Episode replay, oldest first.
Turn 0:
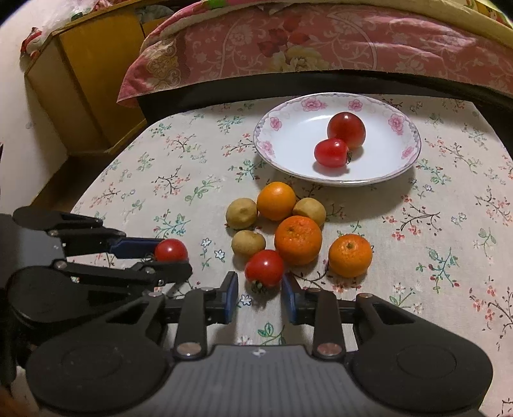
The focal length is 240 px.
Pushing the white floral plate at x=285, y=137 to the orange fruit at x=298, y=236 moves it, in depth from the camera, closer
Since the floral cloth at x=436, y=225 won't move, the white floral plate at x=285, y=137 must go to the right in the image to meet it.
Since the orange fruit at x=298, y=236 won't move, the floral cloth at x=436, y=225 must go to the left in the image to meet it.
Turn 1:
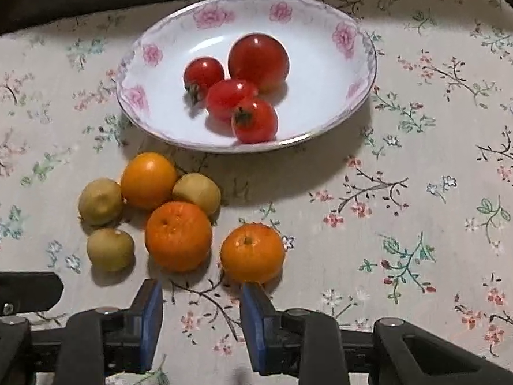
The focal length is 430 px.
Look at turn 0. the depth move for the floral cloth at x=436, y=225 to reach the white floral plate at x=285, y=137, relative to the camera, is farther
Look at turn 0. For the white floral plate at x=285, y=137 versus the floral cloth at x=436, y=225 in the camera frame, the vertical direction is up.
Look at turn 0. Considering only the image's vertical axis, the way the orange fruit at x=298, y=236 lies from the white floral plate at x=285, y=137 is down.
